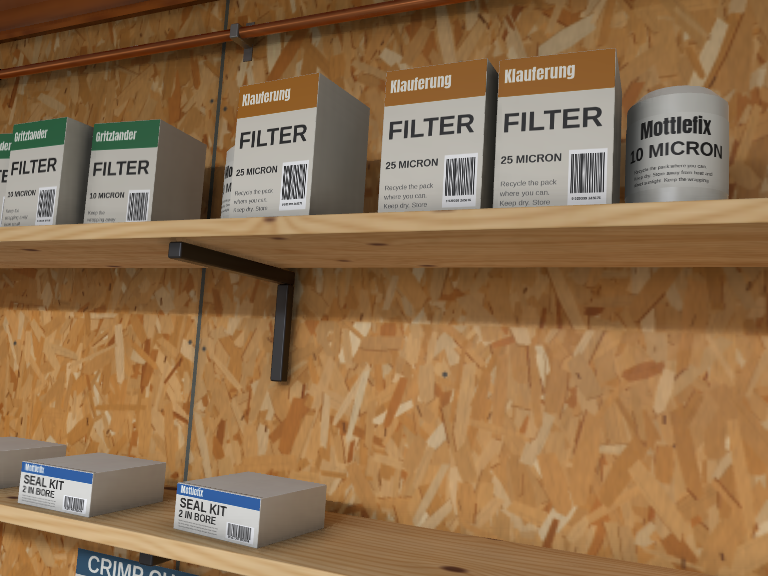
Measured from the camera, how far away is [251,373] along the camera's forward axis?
3.372 ft

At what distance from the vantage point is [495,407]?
2.860 ft

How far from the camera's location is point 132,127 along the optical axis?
3.073 feet

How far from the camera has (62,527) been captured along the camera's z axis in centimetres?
78.6

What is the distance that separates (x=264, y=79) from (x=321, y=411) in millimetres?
521

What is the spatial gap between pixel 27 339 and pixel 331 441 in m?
0.633

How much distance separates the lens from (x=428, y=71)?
708 millimetres

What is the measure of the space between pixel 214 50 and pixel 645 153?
29.88 inches

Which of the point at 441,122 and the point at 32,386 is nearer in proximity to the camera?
the point at 441,122

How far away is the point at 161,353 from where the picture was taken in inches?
43.40

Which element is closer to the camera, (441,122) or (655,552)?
(441,122)

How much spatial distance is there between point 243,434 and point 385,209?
0.477 meters

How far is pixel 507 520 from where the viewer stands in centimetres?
84.9

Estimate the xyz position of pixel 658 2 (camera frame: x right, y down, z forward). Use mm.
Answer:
(336, -350, 850)

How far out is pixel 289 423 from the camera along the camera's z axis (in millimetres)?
991

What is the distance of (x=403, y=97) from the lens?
716 mm

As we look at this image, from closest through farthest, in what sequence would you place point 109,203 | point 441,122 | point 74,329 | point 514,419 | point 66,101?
point 441,122, point 514,419, point 109,203, point 74,329, point 66,101

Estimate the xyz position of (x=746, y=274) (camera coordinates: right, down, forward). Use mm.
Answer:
(404, -15, 774)

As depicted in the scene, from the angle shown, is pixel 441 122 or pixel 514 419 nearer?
pixel 441 122

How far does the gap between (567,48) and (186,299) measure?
0.668 meters

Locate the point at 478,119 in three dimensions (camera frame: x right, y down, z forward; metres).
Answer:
(0.092, -0.165, 0.678)

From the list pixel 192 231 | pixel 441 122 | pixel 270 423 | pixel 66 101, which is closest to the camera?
pixel 441 122

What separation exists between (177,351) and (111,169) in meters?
0.304
